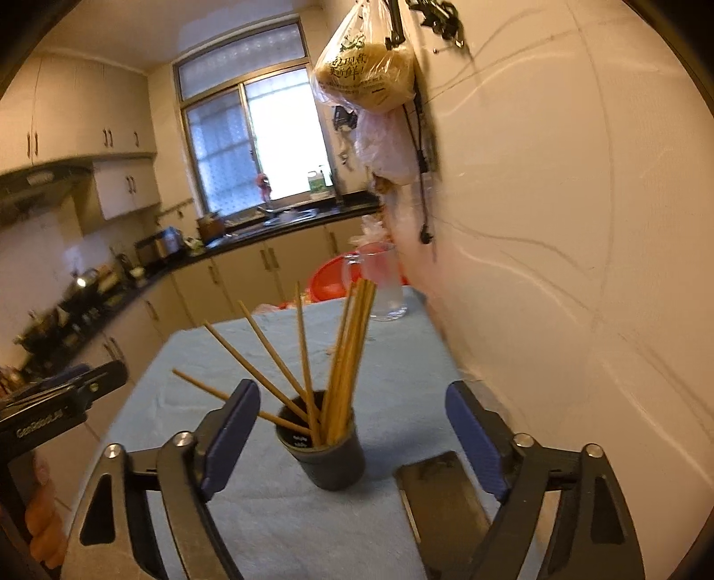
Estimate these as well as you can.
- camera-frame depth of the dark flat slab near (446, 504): 8.7 inches
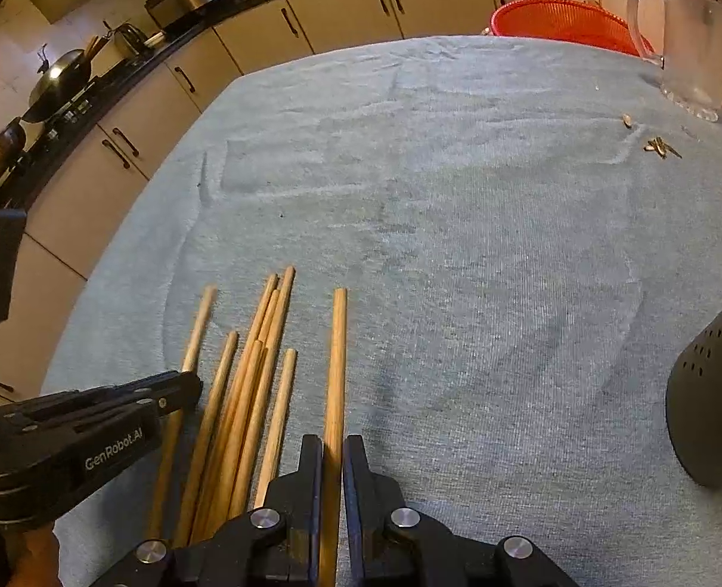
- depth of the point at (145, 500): 6.4 inches
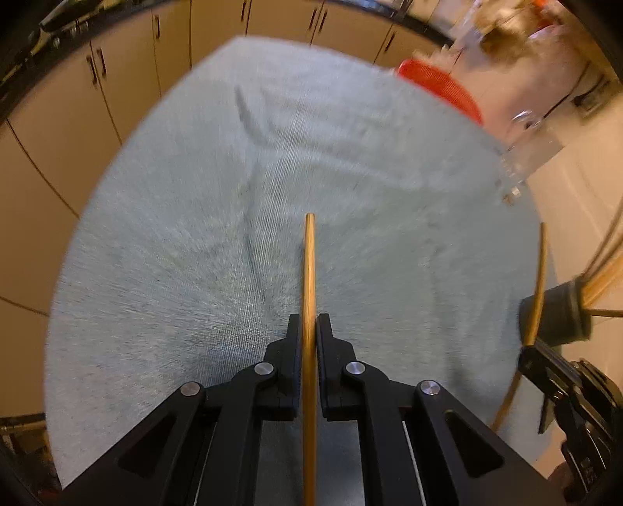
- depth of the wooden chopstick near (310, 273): 5.5 inches
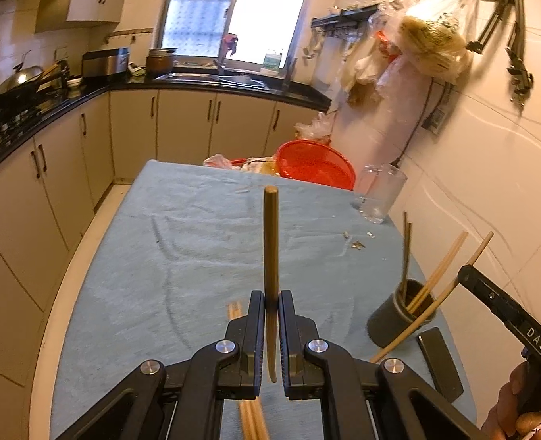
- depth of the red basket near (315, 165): 43.6 inches
